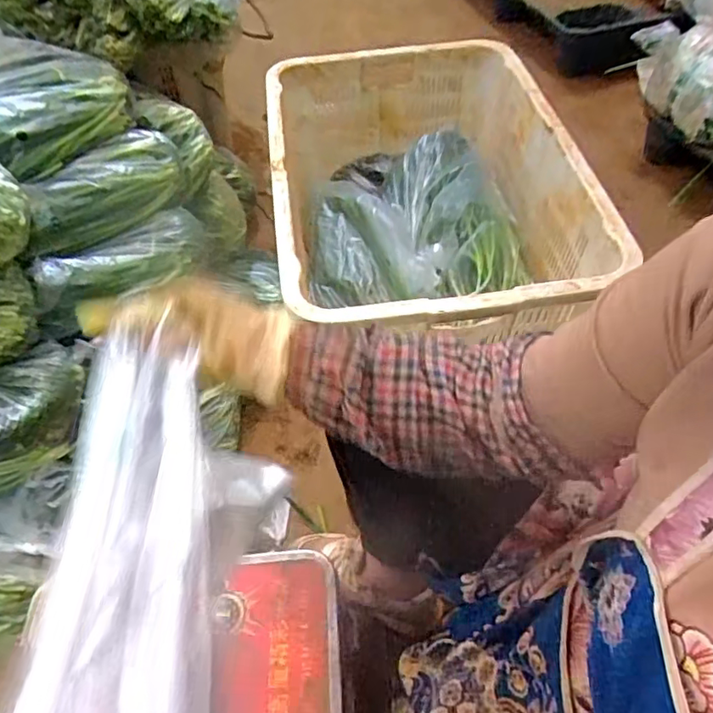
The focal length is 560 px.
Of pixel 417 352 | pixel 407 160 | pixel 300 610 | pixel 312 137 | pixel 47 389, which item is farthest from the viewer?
pixel 312 137

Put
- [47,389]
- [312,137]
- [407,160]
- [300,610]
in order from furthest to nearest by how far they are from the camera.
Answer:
[312,137] > [407,160] > [47,389] > [300,610]

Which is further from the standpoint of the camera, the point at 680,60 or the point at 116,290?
the point at 680,60

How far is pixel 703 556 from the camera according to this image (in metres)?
0.259

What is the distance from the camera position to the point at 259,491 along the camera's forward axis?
1.286 feet

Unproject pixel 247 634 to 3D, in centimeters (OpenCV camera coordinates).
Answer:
(-11.3, 28.9, 58.3)

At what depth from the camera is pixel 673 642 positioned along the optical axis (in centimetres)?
26.7

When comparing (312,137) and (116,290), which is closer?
(116,290)

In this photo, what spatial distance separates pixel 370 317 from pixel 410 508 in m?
0.240

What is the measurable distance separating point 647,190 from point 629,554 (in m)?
1.264

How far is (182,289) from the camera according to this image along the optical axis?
0.948m

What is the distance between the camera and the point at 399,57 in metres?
1.034

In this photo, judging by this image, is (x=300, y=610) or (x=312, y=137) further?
(x=312, y=137)

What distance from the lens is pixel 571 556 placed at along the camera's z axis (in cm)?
46.1

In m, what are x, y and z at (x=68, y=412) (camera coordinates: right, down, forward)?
(-0.388, 0.076, 0.756)

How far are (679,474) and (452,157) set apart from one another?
794 mm

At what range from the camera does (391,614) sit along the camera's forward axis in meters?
0.774

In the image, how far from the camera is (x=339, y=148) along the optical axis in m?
1.174

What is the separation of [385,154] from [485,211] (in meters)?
0.418

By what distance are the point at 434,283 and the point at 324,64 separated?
1.603 feet

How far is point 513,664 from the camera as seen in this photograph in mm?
467

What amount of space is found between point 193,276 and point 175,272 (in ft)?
0.109

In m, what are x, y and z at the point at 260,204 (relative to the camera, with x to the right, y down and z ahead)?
(-0.226, -0.358, 1.319)
